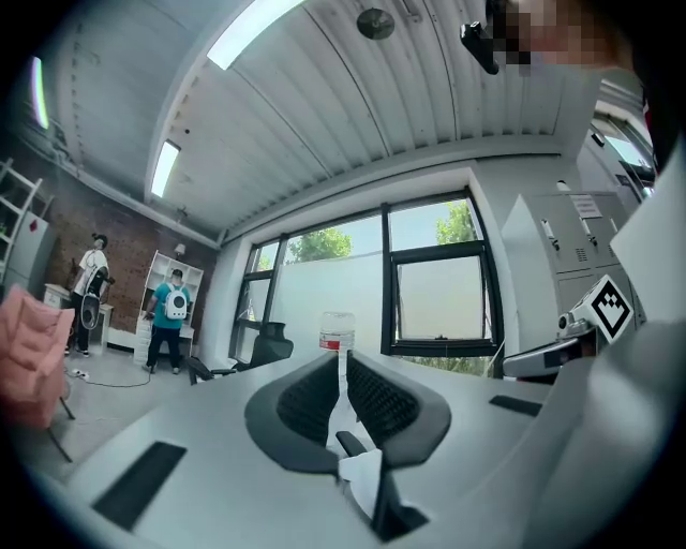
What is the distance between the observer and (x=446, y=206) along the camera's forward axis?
1.627 metres

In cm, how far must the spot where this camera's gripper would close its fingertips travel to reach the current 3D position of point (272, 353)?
165.2

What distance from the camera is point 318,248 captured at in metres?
2.389

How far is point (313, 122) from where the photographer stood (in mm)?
1302

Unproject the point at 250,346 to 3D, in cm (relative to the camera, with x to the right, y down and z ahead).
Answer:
(-171.5, 137.0, 261.7)

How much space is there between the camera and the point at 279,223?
2.532 m

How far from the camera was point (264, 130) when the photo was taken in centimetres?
133.9

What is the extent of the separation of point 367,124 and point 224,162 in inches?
75.03

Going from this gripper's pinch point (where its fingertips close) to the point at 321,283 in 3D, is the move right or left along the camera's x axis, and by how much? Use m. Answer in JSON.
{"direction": "left", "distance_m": 0.298}

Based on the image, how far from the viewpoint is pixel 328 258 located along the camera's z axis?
2.202 meters

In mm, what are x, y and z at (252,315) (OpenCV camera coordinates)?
(-1720, 814, 2801)

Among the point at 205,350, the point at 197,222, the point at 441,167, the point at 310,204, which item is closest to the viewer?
the point at 441,167

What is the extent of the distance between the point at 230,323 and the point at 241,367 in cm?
107.6

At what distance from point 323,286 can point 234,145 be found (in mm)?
2151

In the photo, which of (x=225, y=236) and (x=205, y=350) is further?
(x=225, y=236)

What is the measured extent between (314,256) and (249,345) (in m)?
2.097

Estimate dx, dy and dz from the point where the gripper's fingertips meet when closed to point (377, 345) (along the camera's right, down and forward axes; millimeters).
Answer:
(339, 673, 1410)

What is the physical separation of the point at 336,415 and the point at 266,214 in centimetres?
291.7

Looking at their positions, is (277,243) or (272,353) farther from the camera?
(277,243)

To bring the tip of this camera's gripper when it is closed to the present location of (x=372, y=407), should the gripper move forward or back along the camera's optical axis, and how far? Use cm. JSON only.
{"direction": "back", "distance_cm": 4.3}

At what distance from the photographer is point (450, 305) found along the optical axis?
139.8 cm

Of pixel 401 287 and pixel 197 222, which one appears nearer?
pixel 401 287

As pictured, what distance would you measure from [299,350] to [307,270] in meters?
1.098

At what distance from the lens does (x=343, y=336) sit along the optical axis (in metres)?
1.054

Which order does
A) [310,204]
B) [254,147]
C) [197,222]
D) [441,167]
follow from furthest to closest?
[197,222] > [310,204] > [254,147] > [441,167]

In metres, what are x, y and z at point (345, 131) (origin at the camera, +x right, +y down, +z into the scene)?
(0.028, -1.497, 1.391)

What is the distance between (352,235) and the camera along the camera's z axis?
2.153m
